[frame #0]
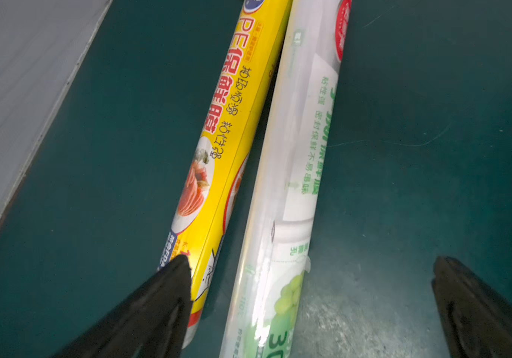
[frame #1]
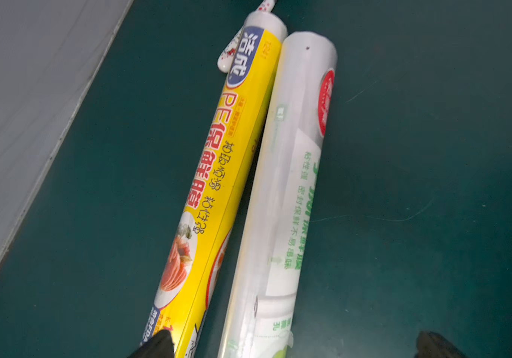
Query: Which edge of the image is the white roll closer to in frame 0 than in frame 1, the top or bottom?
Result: Top.
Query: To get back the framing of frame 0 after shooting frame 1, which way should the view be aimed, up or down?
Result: Down.
